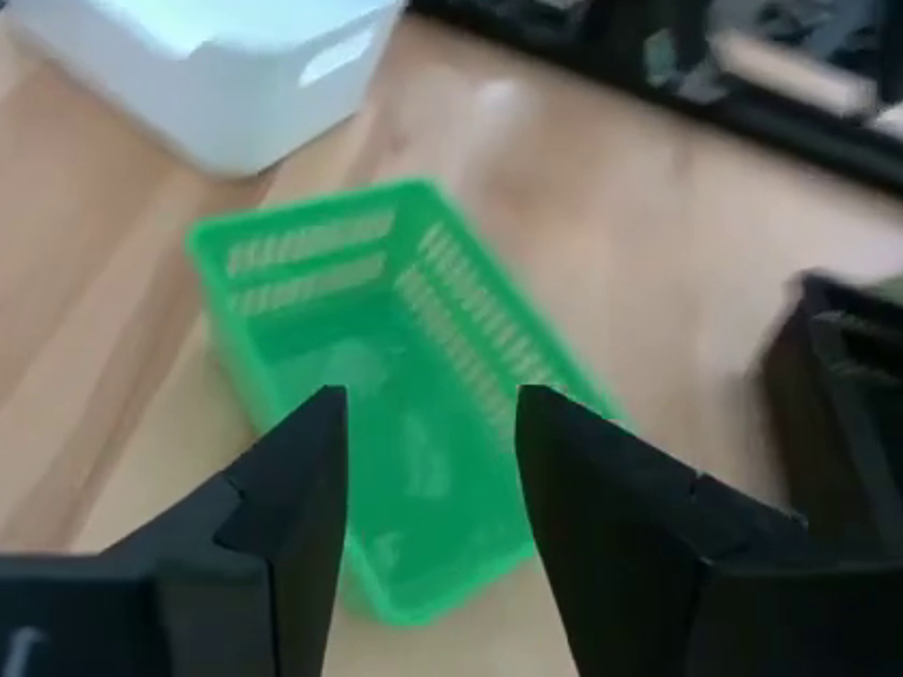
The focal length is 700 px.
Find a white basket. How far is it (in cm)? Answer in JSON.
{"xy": [216, 9], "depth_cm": 39.2}
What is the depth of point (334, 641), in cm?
21.9
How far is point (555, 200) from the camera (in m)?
0.392
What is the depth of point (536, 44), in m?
0.478
